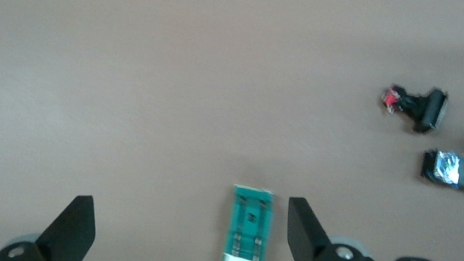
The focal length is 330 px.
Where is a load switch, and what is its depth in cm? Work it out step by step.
Position in the image: (247, 241)
Endpoints: (226, 238), (266, 244)
Span in pixels = √((266 - 226)² + (244 - 238)²) = 40 px
True span ≈ 4.4 cm
Distance = focal length · true span / span in pixels = 330 · 4.4 / 40 = 36.3 cm
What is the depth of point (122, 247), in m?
0.40
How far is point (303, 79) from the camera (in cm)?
44.0
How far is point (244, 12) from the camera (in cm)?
46.9
